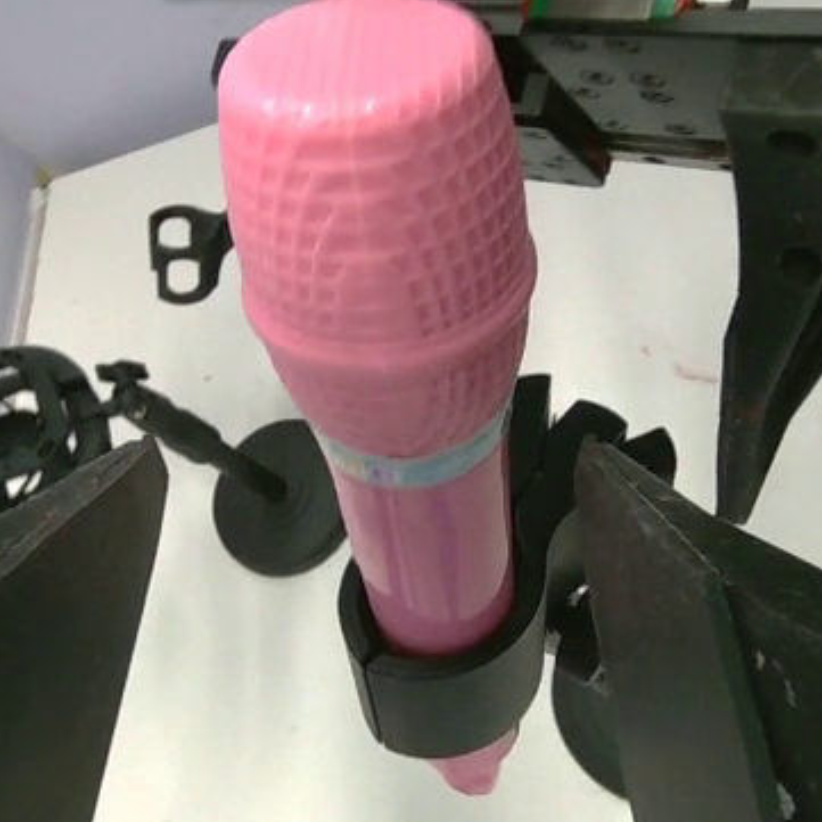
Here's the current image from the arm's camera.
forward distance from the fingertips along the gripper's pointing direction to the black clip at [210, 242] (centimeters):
28.1
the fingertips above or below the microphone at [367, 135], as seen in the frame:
below
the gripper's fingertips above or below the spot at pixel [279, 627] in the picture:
above
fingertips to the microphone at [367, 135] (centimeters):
6.7
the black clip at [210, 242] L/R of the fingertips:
left
